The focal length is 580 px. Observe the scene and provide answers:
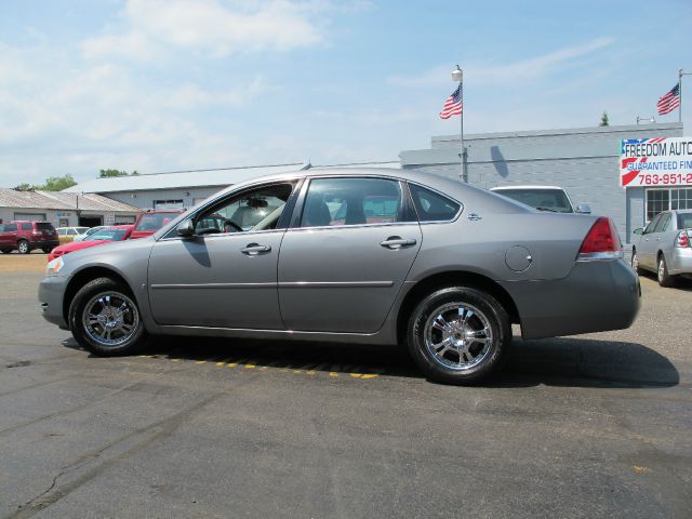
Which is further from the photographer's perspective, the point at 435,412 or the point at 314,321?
the point at 314,321

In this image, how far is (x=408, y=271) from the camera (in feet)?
14.5

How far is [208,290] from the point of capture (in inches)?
197

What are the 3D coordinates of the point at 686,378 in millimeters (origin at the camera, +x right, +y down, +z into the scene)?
(2669, 938, 4562)

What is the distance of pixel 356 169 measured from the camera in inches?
194

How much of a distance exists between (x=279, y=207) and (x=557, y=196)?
22.2 ft

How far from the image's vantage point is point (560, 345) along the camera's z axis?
18.8 feet

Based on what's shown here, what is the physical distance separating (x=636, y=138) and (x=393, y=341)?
17.7 m

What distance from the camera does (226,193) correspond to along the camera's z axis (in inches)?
205

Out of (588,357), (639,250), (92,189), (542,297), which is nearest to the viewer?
(542,297)

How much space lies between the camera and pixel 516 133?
2059cm

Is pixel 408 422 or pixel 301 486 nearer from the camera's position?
pixel 301 486

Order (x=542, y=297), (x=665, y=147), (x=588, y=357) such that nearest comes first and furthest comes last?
(x=542, y=297), (x=588, y=357), (x=665, y=147)

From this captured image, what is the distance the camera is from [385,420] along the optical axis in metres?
3.73

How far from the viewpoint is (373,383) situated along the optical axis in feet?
15.0

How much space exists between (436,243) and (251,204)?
1828 mm

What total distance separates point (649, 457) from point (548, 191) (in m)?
7.76

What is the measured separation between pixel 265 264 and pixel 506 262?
6.31 ft

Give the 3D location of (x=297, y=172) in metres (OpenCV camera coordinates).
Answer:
(-0.42, -0.77, 5.13)

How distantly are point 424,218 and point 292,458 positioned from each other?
2.17 metres

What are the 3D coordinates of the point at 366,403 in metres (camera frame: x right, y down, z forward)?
(0.14, 1.01, 4.06)

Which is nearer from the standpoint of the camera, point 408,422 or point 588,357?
point 408,422

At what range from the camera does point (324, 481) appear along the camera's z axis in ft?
9.46
